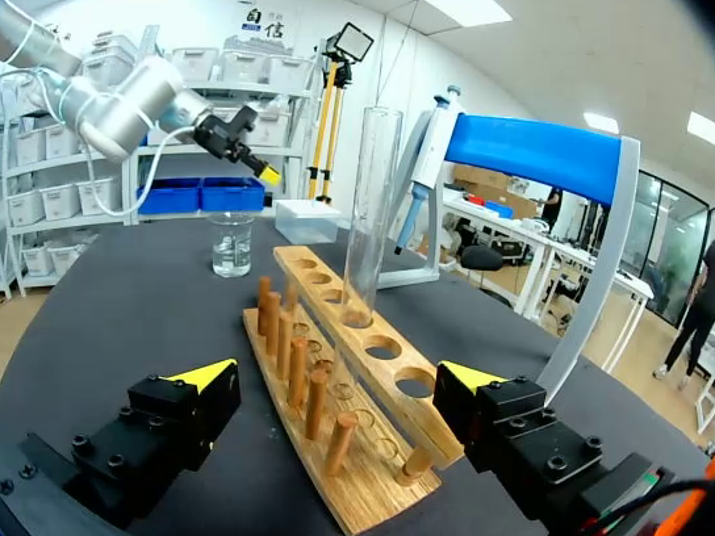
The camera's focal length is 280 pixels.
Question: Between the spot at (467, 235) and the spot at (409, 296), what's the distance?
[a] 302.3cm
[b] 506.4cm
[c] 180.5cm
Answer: [a]

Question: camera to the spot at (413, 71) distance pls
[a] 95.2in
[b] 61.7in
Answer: [a]

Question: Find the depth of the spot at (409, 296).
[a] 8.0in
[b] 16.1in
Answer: [b]

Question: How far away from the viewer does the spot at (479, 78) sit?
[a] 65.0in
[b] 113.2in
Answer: [b]

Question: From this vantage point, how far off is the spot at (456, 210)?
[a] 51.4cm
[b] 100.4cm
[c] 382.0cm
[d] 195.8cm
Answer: [d]

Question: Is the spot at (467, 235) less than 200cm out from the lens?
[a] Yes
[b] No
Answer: [b]

